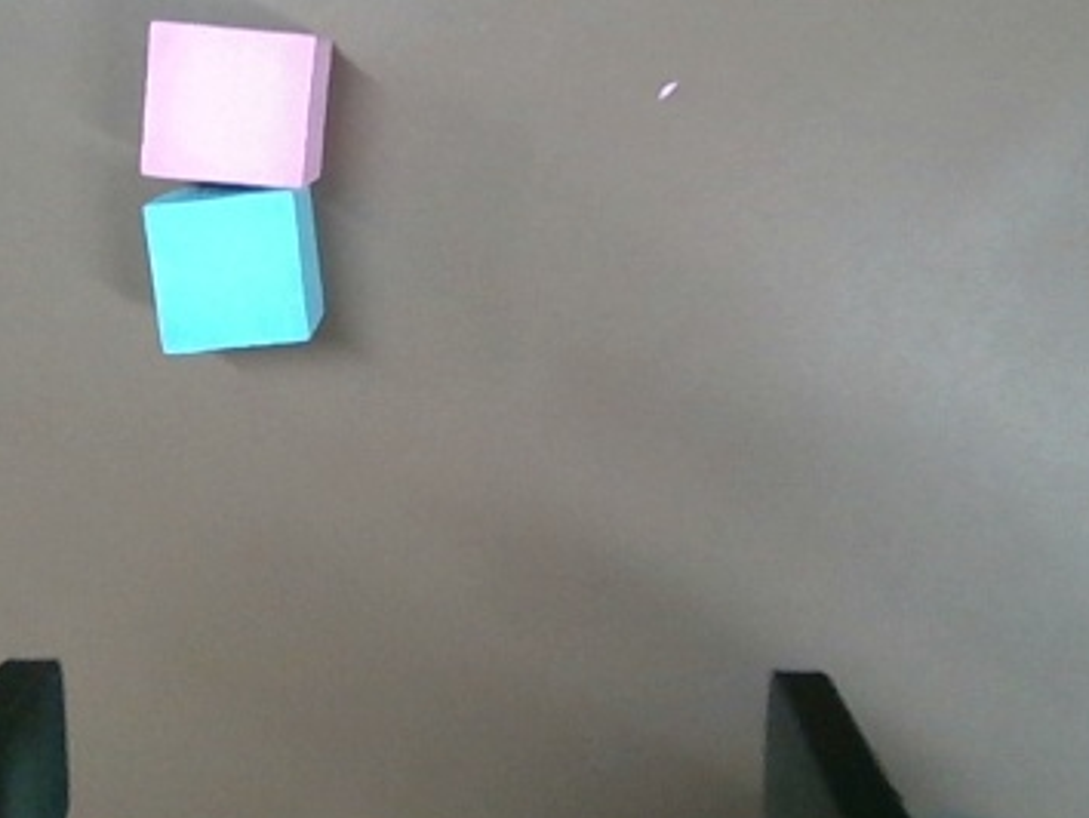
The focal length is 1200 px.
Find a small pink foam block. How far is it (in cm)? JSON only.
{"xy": [232, 115], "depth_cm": 46.1}
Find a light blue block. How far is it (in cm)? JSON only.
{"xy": [232, 253], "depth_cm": 47.0}
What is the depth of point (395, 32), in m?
0.514
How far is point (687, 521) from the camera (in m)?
0.558
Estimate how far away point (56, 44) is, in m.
0.510
